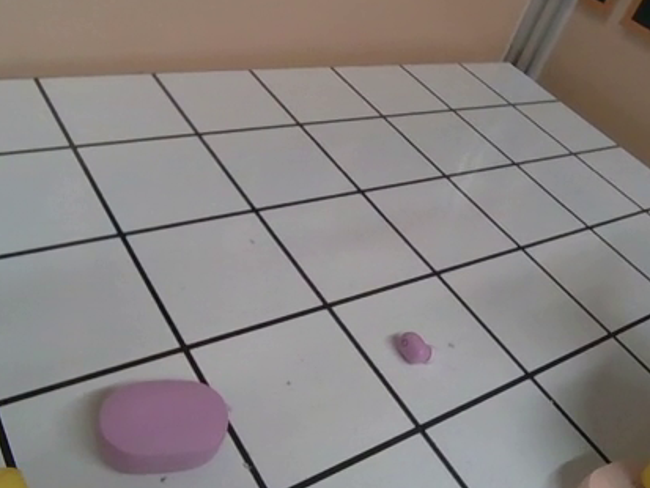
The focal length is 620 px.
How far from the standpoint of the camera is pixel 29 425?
0.957 feet

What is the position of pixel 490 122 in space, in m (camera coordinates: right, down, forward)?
(0.181, -0.133, 0.686)

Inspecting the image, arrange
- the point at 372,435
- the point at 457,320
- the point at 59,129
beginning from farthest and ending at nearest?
1. the point at 59,129
2. the point at 457,320
3. the point at 372,435

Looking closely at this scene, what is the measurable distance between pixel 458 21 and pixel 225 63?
0.32m

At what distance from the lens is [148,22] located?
549 millimetres

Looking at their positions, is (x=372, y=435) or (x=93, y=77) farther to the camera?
(x=93, y=77)

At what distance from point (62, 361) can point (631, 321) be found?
1.343ft

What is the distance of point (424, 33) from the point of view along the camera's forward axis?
0.75 metres

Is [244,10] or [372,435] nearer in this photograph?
[372,435]

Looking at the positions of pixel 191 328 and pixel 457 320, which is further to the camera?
pixel 457 320

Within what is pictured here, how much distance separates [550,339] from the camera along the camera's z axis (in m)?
0.44

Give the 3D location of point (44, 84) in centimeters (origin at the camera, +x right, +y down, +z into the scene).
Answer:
(-22.6, -12.9, 51.0)

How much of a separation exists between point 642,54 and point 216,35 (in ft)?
1.69

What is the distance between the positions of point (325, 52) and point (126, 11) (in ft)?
0.74

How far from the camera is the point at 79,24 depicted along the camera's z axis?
1.697 feet

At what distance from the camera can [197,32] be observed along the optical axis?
582mm

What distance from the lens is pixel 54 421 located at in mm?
297

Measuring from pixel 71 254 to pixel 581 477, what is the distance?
1.088 feet

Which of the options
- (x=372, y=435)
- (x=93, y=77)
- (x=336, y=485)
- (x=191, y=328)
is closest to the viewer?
(x=336, y=485)

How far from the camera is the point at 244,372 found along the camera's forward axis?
1.143 feet

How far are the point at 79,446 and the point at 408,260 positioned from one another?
0.26 m

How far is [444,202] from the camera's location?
0.54m

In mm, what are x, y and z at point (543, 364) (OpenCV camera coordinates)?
(149, 82, 417)
